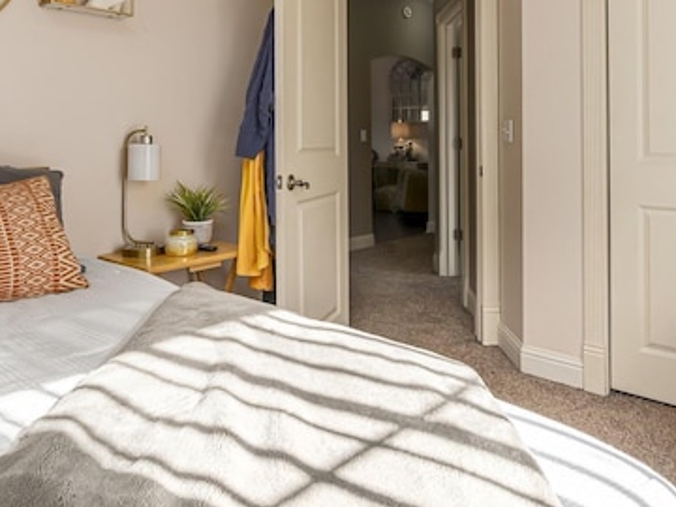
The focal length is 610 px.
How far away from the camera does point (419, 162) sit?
7.54 metres

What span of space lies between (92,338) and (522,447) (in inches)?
37.5

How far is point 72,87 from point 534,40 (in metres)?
1.95

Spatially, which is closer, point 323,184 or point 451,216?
point 323,184

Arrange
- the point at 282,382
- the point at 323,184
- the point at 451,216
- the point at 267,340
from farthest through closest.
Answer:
1. the point at 451,216
2. the point at 323,184
3. the point at 267,340
4. the point at 282,382

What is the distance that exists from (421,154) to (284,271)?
17.2 ft

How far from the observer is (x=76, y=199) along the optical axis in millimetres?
2424

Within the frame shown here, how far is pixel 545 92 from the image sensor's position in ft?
8.69

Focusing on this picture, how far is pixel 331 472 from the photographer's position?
660mm

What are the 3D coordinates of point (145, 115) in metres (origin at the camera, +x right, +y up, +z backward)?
(-0.82, 0.60, -2.64)

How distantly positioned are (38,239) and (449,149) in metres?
3.94

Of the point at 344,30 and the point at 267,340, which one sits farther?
the point at 344,30

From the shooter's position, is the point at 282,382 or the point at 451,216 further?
the point at 451,216

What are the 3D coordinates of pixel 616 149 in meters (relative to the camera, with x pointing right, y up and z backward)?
(1.18, 0.44, -2.49)

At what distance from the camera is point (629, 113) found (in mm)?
2442

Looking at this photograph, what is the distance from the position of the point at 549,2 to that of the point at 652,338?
152 cm

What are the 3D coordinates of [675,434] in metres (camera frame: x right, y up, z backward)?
(1.25, -0.67, -2.23)

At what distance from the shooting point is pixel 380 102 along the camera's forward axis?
6.93m

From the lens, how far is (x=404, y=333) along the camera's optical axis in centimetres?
354

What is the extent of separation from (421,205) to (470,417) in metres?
6.90

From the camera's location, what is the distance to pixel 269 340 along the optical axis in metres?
1.10

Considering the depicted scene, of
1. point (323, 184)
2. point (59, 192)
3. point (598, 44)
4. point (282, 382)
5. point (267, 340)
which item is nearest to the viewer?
point (282, 382)

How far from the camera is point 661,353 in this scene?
2.48 metres
